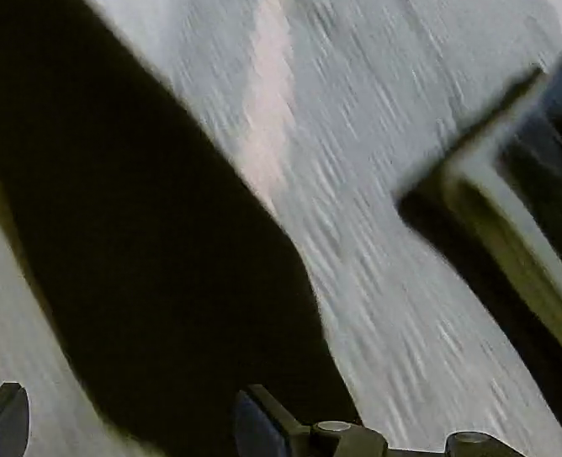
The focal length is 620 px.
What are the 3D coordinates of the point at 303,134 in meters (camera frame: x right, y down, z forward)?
(0.013, -0.052, 0.348)

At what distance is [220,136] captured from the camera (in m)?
0.308

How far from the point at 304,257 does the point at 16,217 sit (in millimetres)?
143

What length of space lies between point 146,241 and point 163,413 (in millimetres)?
63

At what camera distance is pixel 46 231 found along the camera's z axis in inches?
8.47

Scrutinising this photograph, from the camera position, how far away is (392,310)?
330 mm

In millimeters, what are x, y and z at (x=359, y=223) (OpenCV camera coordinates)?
(44, -3, 344)

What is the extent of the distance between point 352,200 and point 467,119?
0.531 feet

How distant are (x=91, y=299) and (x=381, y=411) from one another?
159 mm

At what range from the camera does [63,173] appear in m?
0.225

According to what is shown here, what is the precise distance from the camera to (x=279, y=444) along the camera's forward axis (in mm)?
102

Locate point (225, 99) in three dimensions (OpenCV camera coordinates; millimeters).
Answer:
(-28, -68, 325)

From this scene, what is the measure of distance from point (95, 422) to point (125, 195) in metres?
0.085

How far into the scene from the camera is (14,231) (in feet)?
0.707

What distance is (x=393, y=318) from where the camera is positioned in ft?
1.074

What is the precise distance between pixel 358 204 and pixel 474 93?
0.650 ft

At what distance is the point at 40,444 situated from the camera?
20.0 cm

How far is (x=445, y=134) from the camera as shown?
0.428 meters
